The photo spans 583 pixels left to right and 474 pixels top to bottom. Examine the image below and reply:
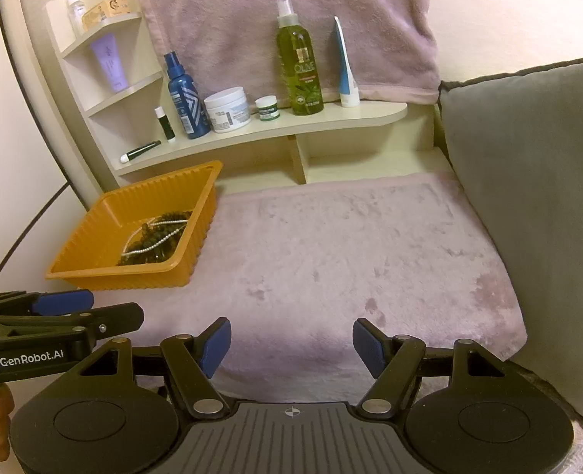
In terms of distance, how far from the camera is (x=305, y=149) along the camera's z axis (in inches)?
17.68

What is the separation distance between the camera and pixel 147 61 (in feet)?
1.277

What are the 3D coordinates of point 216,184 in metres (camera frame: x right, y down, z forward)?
(-0.134, -0.094, 0.501)

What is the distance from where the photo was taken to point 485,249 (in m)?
0.267

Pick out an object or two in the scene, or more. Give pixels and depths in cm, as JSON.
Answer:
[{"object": "beads", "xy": [154, 239], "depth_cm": 35.1}]

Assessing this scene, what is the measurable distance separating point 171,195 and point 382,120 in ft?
1.108

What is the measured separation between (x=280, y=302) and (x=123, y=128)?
0.458 metres

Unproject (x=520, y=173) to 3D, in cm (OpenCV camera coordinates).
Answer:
(22.2, -6.6, 20.9)

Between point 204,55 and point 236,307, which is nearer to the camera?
point 236,307

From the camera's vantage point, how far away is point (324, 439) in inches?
1.77

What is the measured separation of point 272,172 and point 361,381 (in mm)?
366

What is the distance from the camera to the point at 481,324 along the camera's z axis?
0.691ft

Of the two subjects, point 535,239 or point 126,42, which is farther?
point 126,42

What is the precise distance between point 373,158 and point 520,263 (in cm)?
29.9

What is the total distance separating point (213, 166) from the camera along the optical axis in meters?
0.402

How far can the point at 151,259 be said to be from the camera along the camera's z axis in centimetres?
32.9

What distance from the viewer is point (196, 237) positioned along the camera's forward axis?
339 mm

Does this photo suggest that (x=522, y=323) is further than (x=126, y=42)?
No
